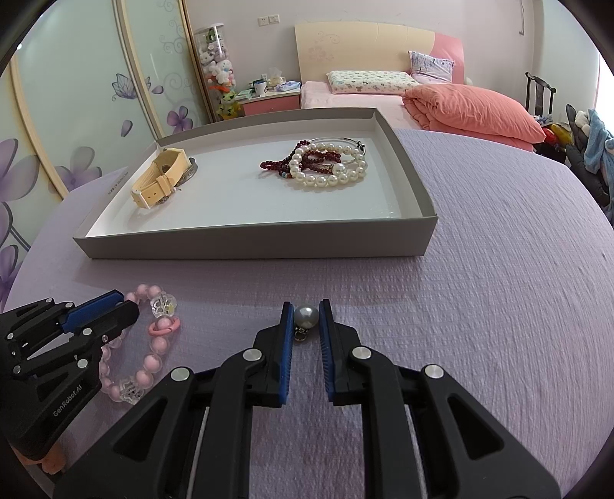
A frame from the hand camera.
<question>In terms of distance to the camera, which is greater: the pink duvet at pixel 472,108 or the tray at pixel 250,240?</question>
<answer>The pink duvet.</answer>
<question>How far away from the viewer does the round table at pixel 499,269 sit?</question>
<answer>12.8 cm.</answer>
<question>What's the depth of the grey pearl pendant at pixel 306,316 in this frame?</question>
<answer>12.1 cm.</answer>
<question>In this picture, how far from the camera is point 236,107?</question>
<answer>161.8 cm.</answer>
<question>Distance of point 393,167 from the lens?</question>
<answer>19.7 cm.</answer>
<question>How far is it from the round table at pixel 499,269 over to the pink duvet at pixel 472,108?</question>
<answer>101.2 cm.</answer>
